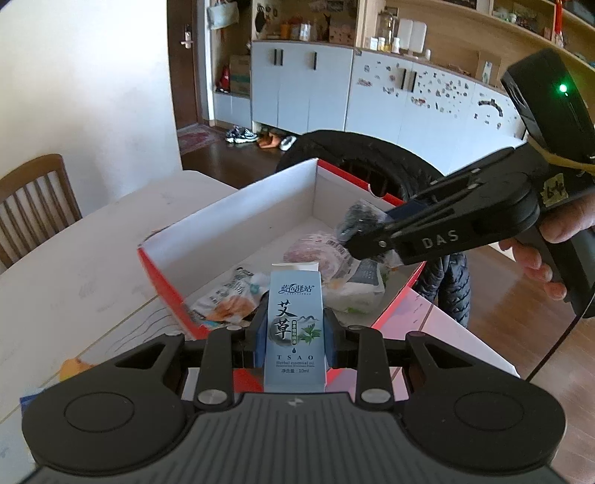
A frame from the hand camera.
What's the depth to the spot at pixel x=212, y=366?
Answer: Its depth is about 0.072 m.
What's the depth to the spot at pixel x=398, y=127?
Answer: Its depth is about 1.662 m.
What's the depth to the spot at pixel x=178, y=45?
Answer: Its depth is about 2.143 m.
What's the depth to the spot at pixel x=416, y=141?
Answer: Its depth is about 1.629 m.
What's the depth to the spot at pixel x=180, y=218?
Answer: Its depth is about 0.459 m.
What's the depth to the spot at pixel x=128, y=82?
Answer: Its depth is about 0.844 m.
